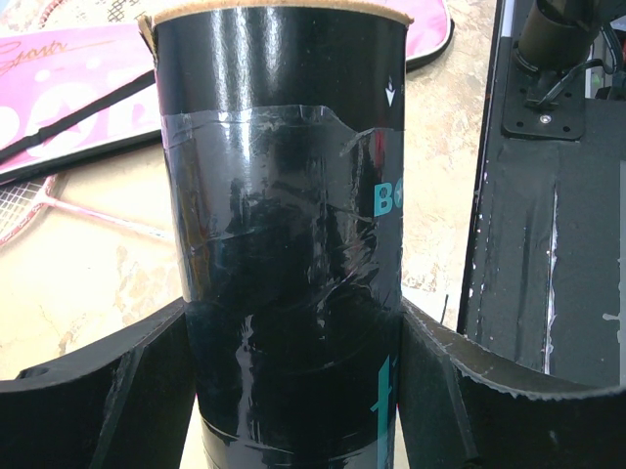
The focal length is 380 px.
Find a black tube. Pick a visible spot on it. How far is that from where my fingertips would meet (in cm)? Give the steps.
Where the fingertips would meet: at (298, 300), depth ≈ 14.8 cm
Black tube: at (281, 98), depth ≈ 7.5 cm
Ahead = object depth - fingertip depth = 7.5 - 14.8 = -7.3 cm
Right of the fingertips ≈ 0.1 cm
Down from the fingertips ≈ -5.2 cm
Distance = √(ahead² + right² + down²) = √((-7.3)² + 0.1² + (-5.2)²) = 9.0 cm
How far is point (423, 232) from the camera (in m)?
0.349
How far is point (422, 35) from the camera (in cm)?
40.3
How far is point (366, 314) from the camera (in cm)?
9.5
